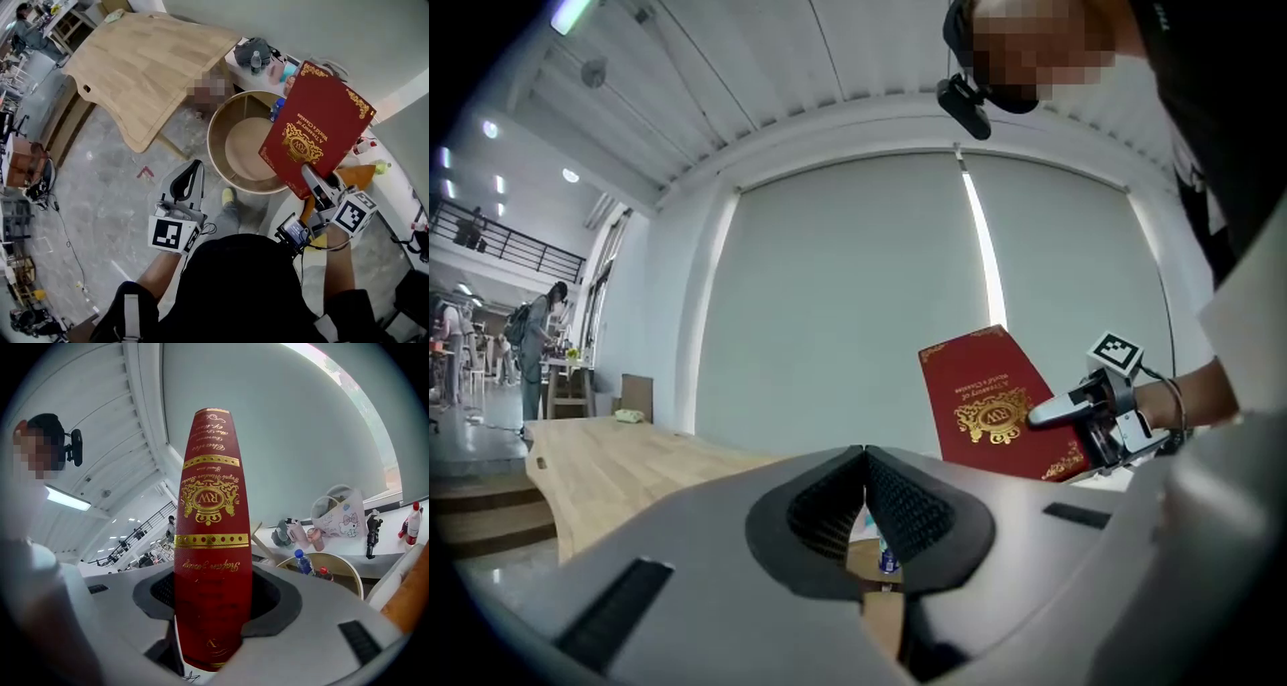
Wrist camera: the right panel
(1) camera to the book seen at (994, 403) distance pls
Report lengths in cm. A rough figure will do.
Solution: Depth: 26 centimeters.
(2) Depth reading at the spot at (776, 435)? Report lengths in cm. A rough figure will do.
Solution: Its depth is about 102 centimeters.
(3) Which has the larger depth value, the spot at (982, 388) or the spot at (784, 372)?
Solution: Probably the spot at (784, 372).
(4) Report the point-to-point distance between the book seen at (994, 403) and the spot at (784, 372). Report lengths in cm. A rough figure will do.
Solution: Roughly 99 centimeters in a straight line.
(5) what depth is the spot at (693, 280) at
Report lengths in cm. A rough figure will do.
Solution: The spot at (693, 280) sits about 106 centimeters away.
